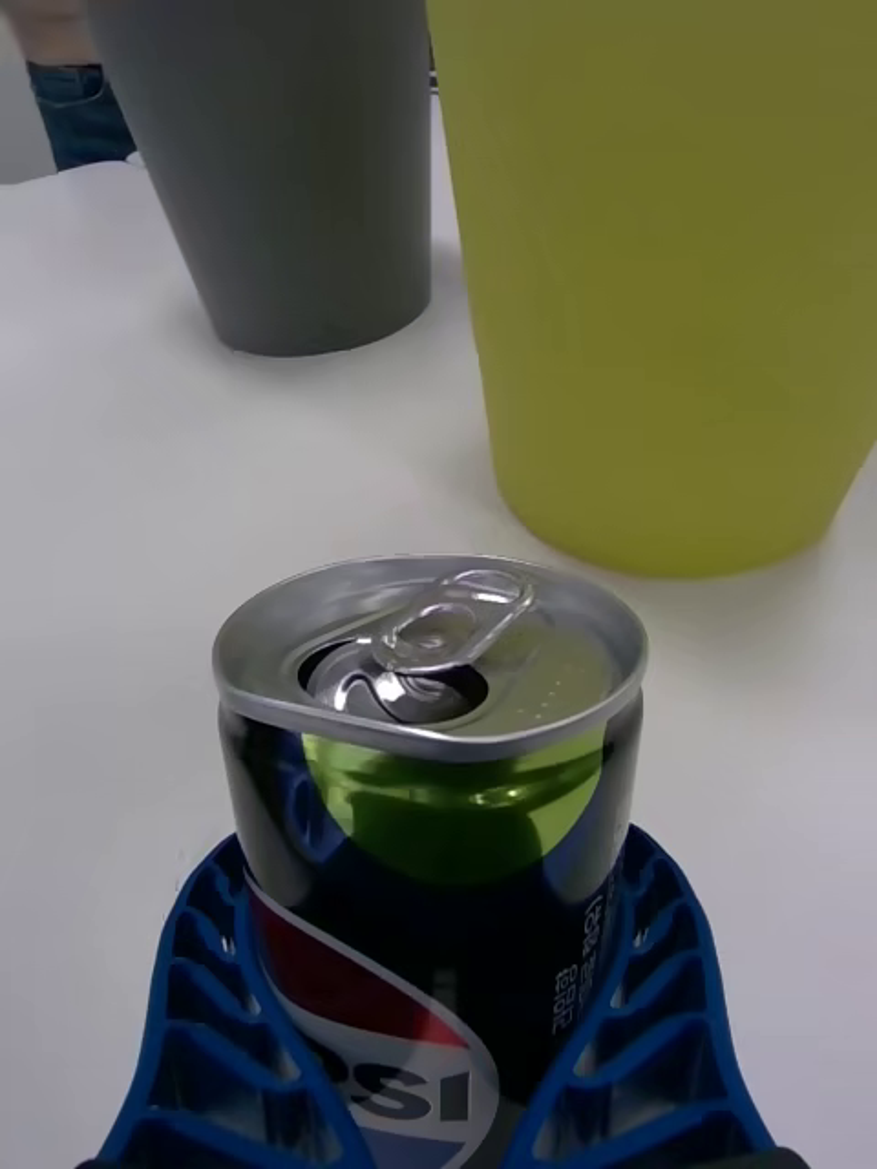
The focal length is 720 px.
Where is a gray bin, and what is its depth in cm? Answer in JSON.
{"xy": [296, 176], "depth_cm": 37.5}
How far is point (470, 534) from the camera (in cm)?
31.5
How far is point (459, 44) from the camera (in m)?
0.192
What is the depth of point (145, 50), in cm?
33.8
